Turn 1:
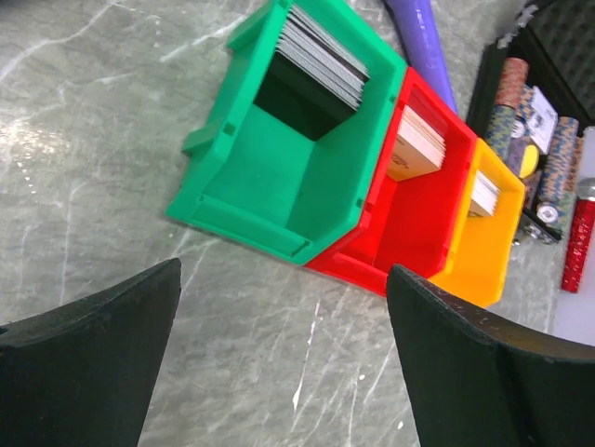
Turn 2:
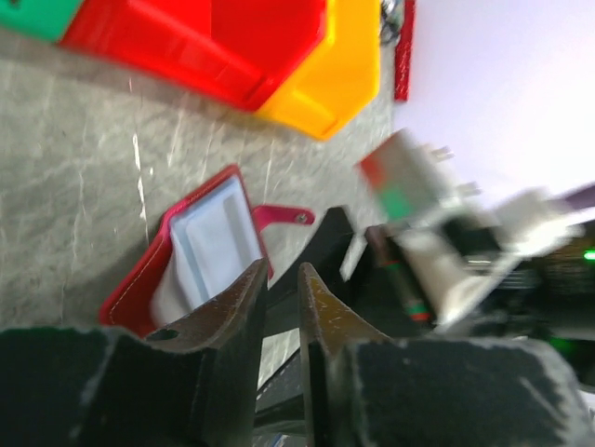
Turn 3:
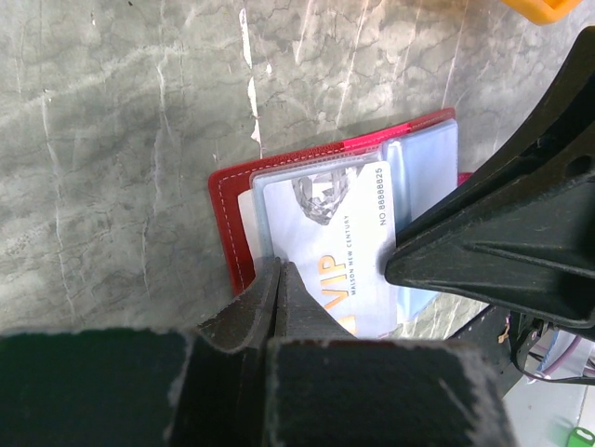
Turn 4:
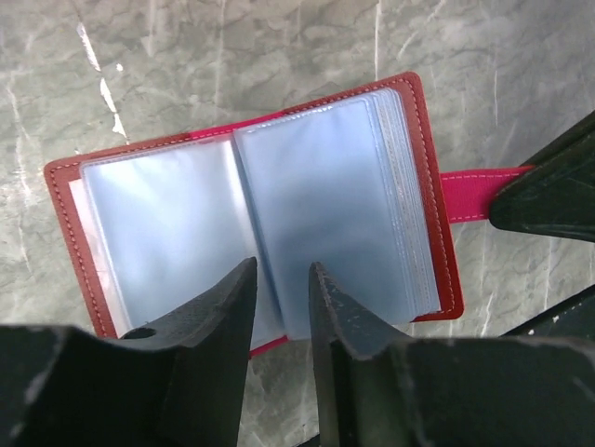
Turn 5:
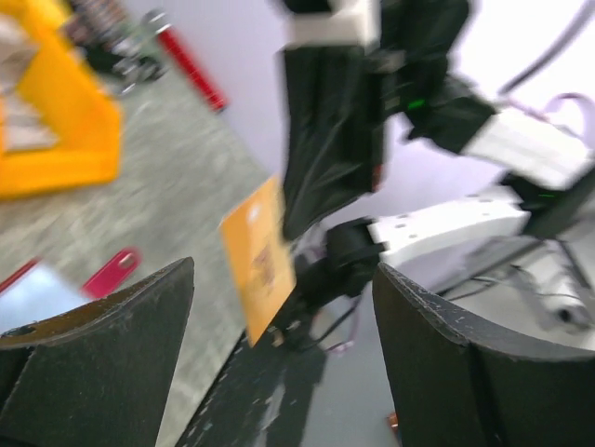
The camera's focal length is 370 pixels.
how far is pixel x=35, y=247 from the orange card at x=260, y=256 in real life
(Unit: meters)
roughly 0.210 m
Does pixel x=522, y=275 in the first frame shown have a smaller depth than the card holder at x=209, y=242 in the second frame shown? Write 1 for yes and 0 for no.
0
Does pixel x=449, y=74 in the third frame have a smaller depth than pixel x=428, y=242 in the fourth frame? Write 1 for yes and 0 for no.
0
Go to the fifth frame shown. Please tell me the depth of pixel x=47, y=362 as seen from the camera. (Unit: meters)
roughly 0.062 m
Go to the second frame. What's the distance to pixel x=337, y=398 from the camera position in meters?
roughly 0.038 m
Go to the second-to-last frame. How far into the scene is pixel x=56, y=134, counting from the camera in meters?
roughly 0.145 m
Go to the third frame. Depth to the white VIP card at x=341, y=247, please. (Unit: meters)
roughly 0.155 m
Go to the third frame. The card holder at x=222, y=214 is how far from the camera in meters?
roughly 0.135 m
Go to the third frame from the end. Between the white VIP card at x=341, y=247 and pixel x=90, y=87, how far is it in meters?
roughly 0.106 m
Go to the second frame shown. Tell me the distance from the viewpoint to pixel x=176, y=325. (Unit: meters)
roughly 0.082 m
